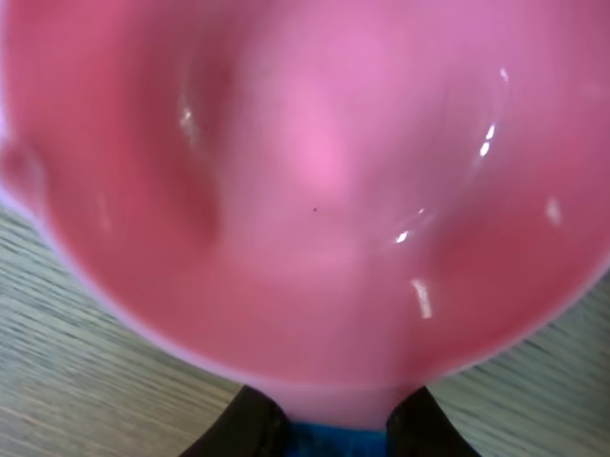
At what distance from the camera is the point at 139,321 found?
3.61 inches

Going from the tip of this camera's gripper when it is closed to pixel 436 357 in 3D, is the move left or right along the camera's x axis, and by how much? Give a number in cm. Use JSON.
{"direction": "right", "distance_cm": 2.2}

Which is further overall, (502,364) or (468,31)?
(502,364)

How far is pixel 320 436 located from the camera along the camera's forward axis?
3.03 inches

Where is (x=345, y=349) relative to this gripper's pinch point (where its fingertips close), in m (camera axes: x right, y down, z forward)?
(0.001, -0.009, -0.010)

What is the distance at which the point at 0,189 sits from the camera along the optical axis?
0.09 meters

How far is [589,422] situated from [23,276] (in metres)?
0.14

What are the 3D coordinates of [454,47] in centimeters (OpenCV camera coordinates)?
(2.8, -3.4, 7.5)

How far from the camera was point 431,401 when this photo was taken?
0.225 ft

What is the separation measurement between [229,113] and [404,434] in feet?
0.21

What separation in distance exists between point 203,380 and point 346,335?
1.57 inches

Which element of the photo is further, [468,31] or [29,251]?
[29,251]

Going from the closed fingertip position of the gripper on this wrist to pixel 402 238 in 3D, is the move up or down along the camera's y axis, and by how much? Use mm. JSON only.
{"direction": "up", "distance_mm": 32}

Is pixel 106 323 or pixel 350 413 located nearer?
pixel 350 413

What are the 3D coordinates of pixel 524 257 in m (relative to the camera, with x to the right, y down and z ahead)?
(0.046, 0.006, 0.084)

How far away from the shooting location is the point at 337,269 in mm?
87

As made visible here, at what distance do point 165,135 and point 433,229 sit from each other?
0.189 ft

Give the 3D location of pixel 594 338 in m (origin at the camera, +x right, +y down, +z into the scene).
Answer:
(0.067, 0.026, 0.090)

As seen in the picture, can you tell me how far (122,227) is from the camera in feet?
0.29

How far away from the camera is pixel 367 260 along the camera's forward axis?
0.283ft

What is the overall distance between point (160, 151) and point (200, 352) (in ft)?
0.14

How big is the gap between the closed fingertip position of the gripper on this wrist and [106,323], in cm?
5.5

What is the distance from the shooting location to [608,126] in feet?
0.24

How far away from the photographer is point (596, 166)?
7.7 centimetres

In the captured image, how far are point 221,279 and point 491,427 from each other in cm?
7.6
